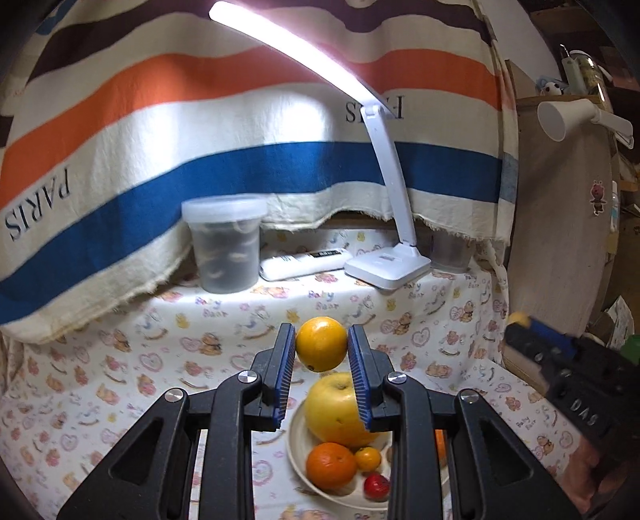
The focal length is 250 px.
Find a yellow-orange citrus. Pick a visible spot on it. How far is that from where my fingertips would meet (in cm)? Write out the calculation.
Where the fingertips would meet: pixel (318, 331), depth ≈ 13.1 cm
Yellow-orange citrus: pixel (321, 349), depth ≈ 11.3 cm
Forward = object depth − fingertip depth = 11.3 − 13.1 = -1.8 cm
Right of the fingertips ≈ 0.1 cm
Down from the fingertips ≈ 0.5 cm
Total distance = √(forward² + right² + down²) = √((-1.8)² + 0.1² + 0.5²) = 1.9 cm
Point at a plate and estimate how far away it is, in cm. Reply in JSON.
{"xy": [298, 460], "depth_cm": 18.9}
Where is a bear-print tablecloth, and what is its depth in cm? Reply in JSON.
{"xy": [120, 360], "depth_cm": 23.9}
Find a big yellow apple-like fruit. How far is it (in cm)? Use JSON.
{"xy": [334, 412], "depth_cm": 20.1}
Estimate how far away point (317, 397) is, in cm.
21.8
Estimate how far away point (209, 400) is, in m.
0.071
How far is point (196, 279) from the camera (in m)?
0.307
